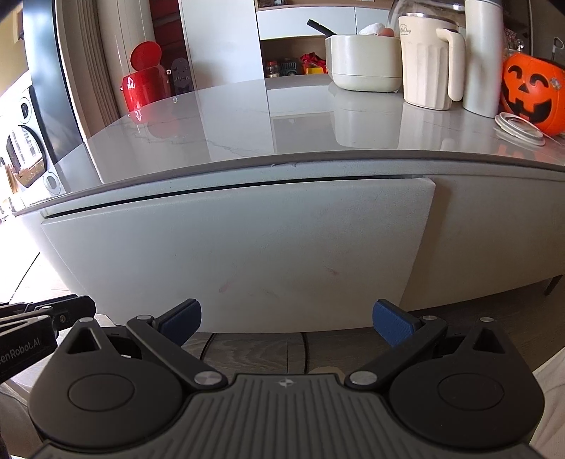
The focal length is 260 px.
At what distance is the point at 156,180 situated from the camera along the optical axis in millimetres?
203

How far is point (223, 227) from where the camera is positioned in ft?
0.77

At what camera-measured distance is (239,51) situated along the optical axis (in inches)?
46.56

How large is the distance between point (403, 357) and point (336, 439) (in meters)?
0.04

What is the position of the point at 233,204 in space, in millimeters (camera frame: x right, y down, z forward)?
(-43, -30, 221)

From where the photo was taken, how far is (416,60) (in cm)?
26.8

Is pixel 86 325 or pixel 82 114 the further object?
pixel 82 114

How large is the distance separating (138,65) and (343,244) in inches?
58.96

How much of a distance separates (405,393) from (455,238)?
270 millimetres

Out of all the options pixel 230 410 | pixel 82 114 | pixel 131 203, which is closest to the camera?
pixel 230 410

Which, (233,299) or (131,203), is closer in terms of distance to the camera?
(131,203)

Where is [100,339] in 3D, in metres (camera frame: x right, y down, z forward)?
(-0.057, 0.031, 0.064)

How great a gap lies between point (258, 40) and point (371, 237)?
4.704 ft

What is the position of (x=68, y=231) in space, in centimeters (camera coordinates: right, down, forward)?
(-25.5, -1.1, 23.5)

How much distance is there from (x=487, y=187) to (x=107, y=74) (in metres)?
1.79

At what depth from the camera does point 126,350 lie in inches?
2.93

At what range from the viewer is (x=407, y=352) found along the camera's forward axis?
6.5 cm

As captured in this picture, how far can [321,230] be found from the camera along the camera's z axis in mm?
238

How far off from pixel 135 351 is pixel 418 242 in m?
0.26

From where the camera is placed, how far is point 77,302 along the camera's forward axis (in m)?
0.17

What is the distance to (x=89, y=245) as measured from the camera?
0.819 feet

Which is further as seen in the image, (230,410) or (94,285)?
(94,285)

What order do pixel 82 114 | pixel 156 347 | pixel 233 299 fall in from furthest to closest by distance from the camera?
1. pixel 82 114
2. pixel 233 299
3. pixel 156 347
